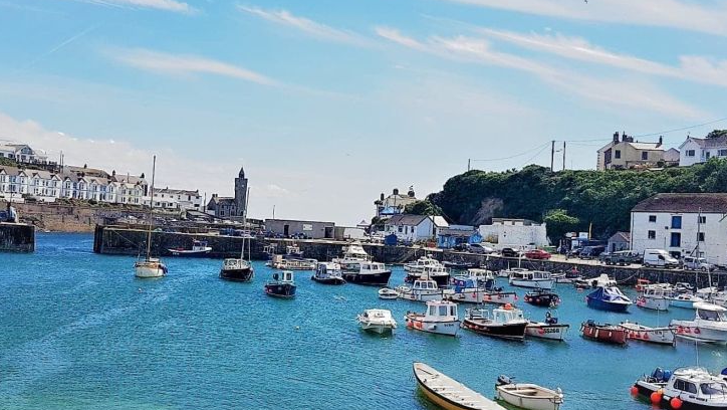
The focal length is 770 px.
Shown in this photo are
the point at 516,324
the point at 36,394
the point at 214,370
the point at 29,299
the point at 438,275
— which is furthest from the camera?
the point at 438,275

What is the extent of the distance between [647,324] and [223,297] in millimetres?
31135

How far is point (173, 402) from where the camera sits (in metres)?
28.0

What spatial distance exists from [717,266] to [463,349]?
147 feet

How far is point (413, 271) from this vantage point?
77.1 metres

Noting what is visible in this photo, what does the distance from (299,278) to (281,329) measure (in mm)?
32847

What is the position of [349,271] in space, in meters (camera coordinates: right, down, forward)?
(-1.33, 6.61, 75.80)

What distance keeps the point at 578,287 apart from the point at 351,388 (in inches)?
1824

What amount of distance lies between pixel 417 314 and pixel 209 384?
17145 millimetres

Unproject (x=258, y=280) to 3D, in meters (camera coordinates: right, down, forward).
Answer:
(-10.10, 7.32, 74.28)

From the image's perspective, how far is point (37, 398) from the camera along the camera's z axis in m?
27.8

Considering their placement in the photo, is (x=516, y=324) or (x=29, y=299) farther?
(x=29, y=299)

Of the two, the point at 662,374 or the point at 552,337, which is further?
the point at 552,337

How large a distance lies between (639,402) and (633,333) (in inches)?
572

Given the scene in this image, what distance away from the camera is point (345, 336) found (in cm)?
4290

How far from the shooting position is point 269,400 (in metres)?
28.6

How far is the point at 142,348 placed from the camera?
38255 millimetres

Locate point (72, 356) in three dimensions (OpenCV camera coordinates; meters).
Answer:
(-13.33, 6.94, 35.57)

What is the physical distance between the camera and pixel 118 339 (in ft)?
133

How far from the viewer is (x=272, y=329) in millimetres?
45077

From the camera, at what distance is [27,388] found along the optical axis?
29.3m

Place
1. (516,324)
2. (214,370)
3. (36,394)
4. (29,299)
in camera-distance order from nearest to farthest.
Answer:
(36,394), (214,370), (516,324), (29,299)

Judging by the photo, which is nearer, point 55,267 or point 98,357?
point 98,357
